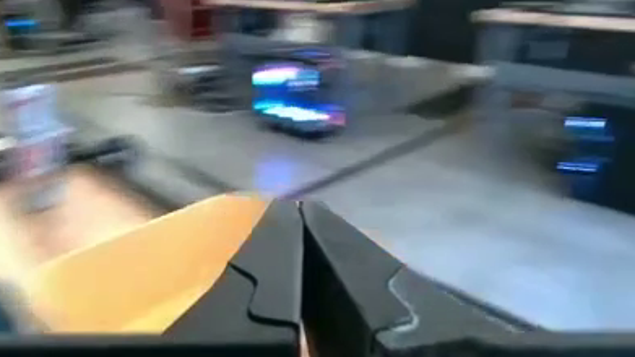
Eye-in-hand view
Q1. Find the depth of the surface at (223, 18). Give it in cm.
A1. Roughly 389.3 centimetres.

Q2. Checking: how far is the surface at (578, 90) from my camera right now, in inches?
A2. Roughly 112.2 inches.

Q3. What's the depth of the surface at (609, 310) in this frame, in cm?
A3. Roughly 190.7 centimetres.

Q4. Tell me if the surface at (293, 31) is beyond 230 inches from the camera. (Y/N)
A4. N.

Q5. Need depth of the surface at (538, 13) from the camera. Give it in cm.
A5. Roughly 282.2 centimetres.

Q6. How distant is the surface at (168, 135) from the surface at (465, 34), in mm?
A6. Roughly 2011 millimetres.

